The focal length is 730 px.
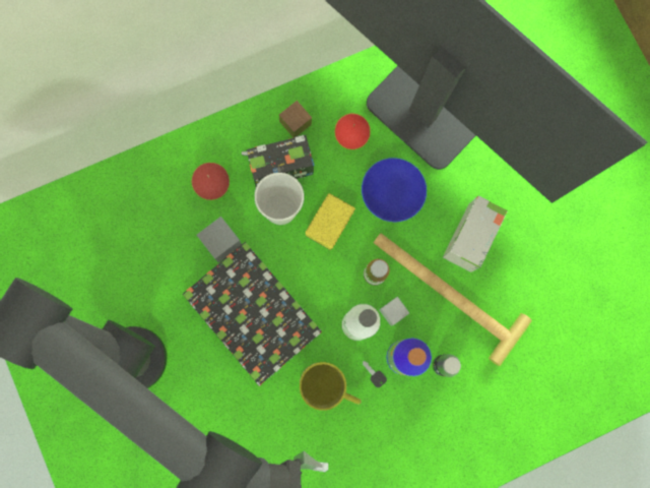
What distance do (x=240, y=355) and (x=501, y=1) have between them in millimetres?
925

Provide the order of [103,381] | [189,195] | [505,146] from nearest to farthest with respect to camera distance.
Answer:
1. [103,381]
2. [505,146]
3. [189,195]

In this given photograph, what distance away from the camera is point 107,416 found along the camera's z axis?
3.475 ft

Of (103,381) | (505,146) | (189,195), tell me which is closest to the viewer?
(103,381)

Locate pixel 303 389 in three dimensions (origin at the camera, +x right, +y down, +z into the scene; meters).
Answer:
(-0.042, 0.282, 1.409)

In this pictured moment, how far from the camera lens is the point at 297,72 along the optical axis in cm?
185.0

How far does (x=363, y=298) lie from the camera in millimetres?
1446

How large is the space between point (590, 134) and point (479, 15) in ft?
0.812

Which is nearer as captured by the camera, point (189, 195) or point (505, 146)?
point (505, 146)

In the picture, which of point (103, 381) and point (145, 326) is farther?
point (145, 326)

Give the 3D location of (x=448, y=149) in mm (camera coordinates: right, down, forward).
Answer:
(253, -193, 1491)

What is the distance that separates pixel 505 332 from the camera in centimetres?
142.0

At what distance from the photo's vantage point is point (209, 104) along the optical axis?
1794 millimetres

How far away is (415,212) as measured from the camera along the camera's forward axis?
4.742 feet

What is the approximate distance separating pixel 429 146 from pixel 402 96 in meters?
0.120

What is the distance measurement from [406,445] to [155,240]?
636 mm

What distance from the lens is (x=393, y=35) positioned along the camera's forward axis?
134.6 centimetres

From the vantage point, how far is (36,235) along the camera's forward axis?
144.3cm

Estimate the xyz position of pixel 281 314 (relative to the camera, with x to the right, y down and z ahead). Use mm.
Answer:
(-83, 136, 1406)

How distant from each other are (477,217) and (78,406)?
33.36 inches

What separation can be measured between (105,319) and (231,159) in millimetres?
404

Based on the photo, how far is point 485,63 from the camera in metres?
1.177

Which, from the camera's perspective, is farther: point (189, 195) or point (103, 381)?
point (189, 195)
